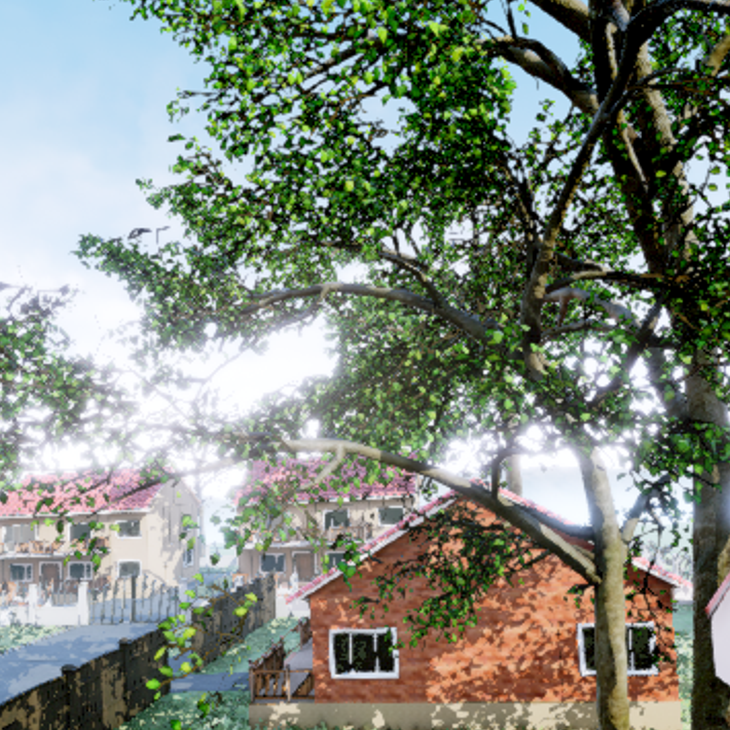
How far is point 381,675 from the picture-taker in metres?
17.9

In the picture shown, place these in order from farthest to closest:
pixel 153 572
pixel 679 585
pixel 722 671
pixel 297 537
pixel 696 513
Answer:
1. pixel 153 572
2. pixel 297 537
3. pixel 679 585
4. pixel 696 513
5. pixel 722 671

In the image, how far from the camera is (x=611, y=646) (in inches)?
321

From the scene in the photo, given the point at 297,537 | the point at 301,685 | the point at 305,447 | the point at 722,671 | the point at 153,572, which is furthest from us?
the point at 153,572

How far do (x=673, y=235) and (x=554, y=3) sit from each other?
4973mm

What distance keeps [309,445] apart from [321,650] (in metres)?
12.6

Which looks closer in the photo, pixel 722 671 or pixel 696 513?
pixel 722 671

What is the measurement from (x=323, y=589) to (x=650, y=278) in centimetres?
1310

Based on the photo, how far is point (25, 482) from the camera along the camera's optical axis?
54.8 m

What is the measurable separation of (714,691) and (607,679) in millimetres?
6024

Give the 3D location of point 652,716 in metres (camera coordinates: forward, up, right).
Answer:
(16.78, -9.54, 7.76)

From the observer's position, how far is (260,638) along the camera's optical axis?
1195 inches

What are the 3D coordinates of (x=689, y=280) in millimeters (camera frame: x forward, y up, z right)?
(8454, 981, 4038)

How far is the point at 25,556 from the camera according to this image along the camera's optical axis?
1822 inches

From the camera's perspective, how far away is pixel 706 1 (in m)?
6.28

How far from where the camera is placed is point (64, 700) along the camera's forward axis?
16.5 metres

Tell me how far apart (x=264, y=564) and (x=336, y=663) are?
1186 inches

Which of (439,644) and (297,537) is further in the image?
(297,537)

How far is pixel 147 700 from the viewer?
2074 centimetres

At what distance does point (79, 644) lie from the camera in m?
32.0

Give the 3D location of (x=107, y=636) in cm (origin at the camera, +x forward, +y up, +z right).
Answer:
(3373, -1478, -1391)

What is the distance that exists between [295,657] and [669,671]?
42.4 ft

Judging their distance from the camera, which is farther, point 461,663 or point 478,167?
point 461,663
